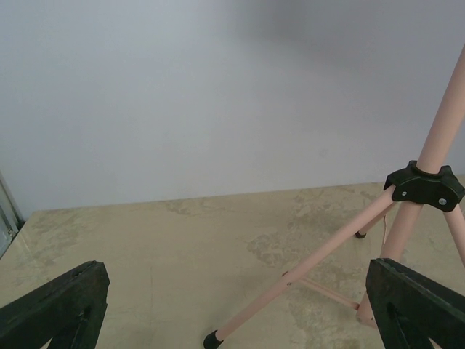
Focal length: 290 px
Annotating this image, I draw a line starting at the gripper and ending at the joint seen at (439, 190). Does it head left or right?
right
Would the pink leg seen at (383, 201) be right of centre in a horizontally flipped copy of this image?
no
